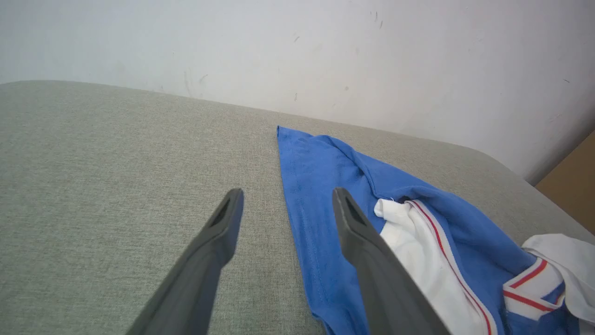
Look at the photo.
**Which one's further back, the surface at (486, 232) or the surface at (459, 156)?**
the surface at (459, 156)

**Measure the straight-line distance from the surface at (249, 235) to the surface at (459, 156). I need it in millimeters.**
480 mm

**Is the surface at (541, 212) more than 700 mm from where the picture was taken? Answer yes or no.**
no

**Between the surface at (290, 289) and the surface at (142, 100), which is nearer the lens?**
the surface at (290, 289)

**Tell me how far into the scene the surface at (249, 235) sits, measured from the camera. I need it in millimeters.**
196 mm

